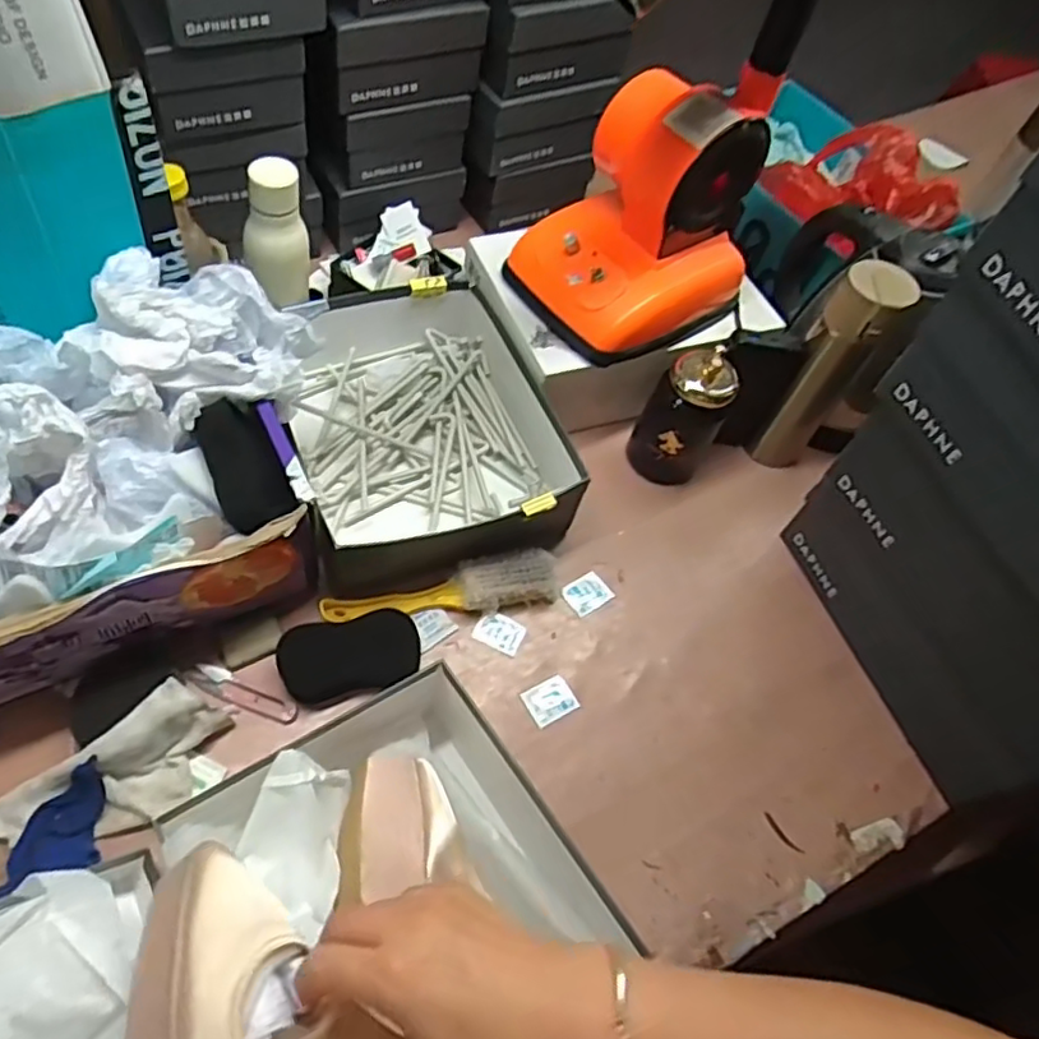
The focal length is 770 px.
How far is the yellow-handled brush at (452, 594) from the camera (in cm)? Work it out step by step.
Edges: (318, 611), (555, 571)
Physical size parallel to the image plane ≈ 23.0 cm
Size in pixels = √((555 − 318)² + (611 − 571)²) = 240 px
Depth = focal length × physical size ÷ size in pixels = 770 × 23.0 ÷ 240 = 73.8 cm
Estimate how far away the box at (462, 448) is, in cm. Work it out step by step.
Edges: (388, 291), (444, 580)
Physical size parallel to the image plane ≈ 31.6 cm
Size in pixels = √((444 − 388)² + (580 − 291)²) = 294 px
Depth = focal length × physical size ÷ size in pixels = 770 × 31.6 ÷ 294 = 82.8 cm
